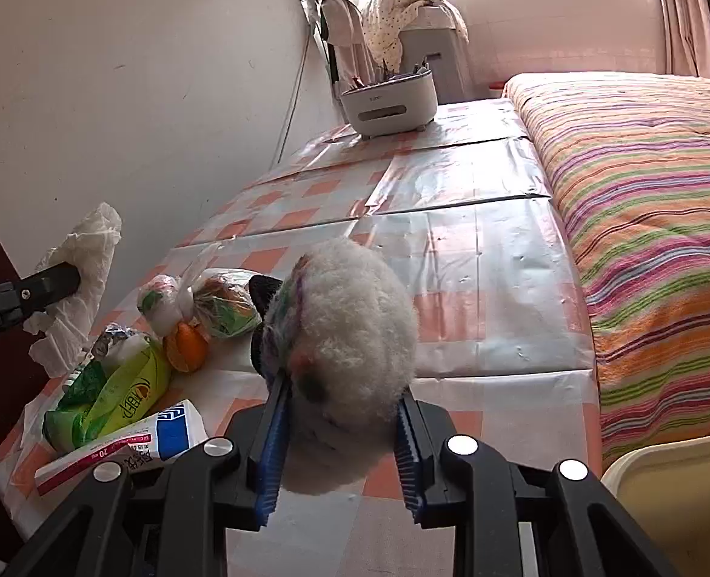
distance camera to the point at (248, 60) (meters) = 1.03
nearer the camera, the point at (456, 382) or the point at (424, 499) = point at (424, 499)
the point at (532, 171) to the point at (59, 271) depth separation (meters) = 0.27
